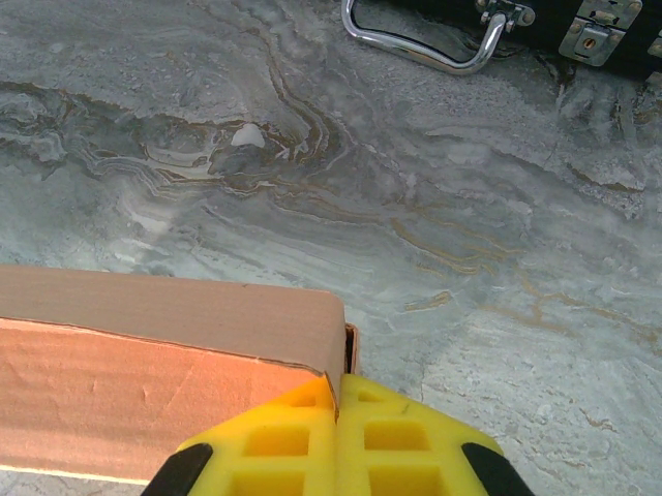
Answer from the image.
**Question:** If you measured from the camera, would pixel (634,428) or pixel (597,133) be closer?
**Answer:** pixel (634,428)

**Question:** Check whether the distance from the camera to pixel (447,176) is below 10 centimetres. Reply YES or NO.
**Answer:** NO

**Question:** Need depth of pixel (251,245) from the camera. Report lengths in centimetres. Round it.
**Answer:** 23

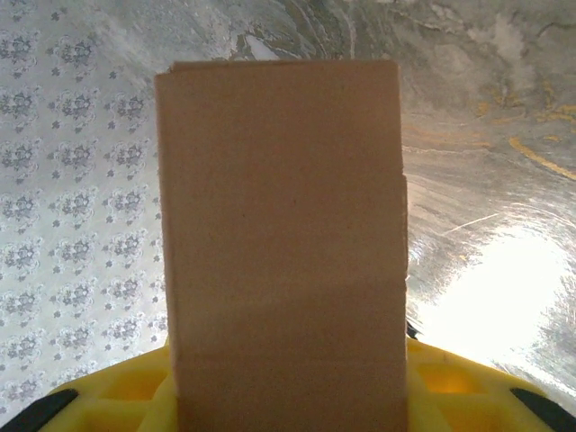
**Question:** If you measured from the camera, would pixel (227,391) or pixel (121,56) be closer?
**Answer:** pixel (227,391)

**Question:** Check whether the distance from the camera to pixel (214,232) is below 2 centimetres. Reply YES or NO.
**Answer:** NO

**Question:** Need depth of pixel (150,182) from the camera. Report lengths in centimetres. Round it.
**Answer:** 67

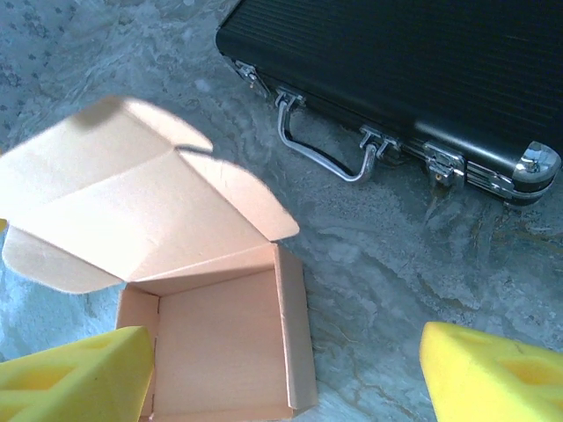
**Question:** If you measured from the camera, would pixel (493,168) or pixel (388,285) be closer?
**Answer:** pixel (493,168)

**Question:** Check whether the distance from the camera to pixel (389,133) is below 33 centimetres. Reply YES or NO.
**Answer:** YES

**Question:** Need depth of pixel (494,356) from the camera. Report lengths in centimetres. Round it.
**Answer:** 7

